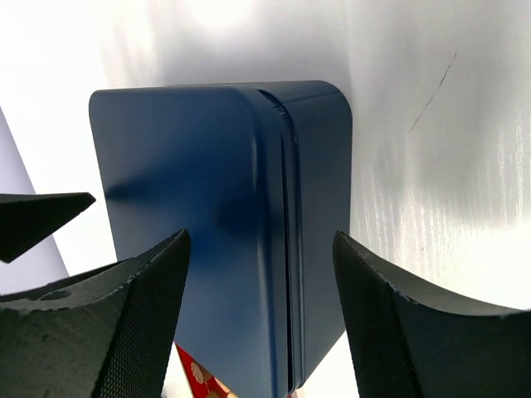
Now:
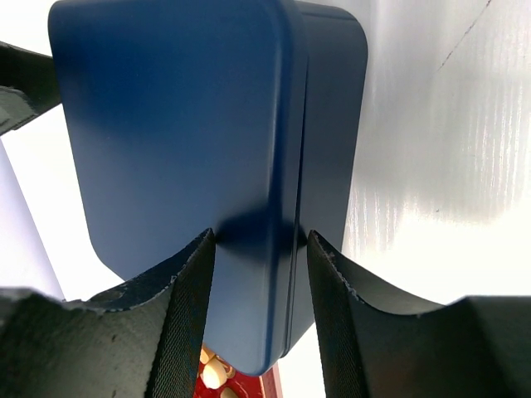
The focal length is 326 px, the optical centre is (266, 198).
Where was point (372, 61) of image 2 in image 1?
[354, 124]
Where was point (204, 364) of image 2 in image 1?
[226, 393]
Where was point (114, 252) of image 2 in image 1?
hidden
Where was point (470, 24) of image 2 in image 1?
[430, 97]
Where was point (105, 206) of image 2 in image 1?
[131, 253]
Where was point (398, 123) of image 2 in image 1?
[381, 176]
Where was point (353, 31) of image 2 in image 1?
[334, 104]
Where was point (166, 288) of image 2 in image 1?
on the gripper
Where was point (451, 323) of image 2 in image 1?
on the gripper
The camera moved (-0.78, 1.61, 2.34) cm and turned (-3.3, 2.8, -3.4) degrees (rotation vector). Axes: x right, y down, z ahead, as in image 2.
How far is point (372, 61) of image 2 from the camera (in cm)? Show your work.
Same point in image 1: (354, 124)
Lens distortion: small
With the camera's turn undone = (354, 124) rotated by (3.3, -2.8, 3.4) degrees = (343, 110)
Parallax in y = 110 − 61 = 49 px
Pixels from centre = 110 − 198 = -88 px
Depth = (focal length × move down − pixels from centre × move ahead) / parallax = (326 × 1.61 − (-88) × 2.34) / 49 = (524.86 − (-205.92)) / 49 = 730.78 / 49 = 14.9 cm
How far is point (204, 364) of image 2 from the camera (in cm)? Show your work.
Same point in image 1: (226, 393)
Lens distortion: small
With the camera's turn undone = (226, 393) rotated by (3.3, -2.8, 3.4) degrees = (201, 367)
Parallax in x = 201 − 204 = -3 px, too small to triangulate
Estimated depth ≈ 35.9 cm
